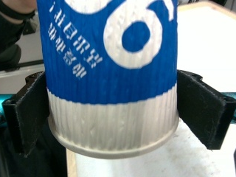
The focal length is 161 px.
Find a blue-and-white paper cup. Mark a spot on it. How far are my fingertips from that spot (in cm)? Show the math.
Where the fingertips would meet: at (111, 97), depth ≈ 11.2 cm
Blue-and-white paper cup: at (108, 74), depth ≈ 6.7 cm
Forward = object depth - fingertip depth = 6.7 - 11.2 = -4.5 cm
Right of the fingertips ≈ -0.5 cm
Down from the fingertips ≈ -1.2 cm
Straight-line distance = sqrt(forward^2 + right^2 + down^2) = sqrt((-4.5)^2 + (-0.5)^2 + (-1.2)^2) = 4.7 cm
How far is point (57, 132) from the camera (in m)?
0.090
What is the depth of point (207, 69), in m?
0.350
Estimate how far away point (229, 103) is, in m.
0.068
